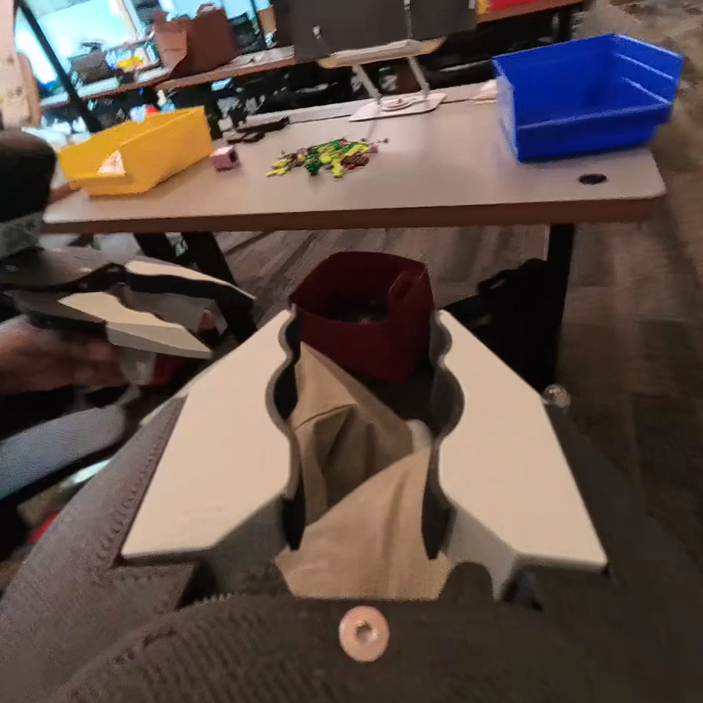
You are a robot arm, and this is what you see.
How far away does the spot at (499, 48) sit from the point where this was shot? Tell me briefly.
Close to 1956 millimetres.
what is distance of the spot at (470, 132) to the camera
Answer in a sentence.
It's about 786 millimetres away.
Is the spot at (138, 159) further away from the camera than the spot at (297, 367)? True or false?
True.
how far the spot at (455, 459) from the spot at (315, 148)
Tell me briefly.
Around 916 millimetres, point to point.
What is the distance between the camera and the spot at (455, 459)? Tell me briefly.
Around 77 millimetres.
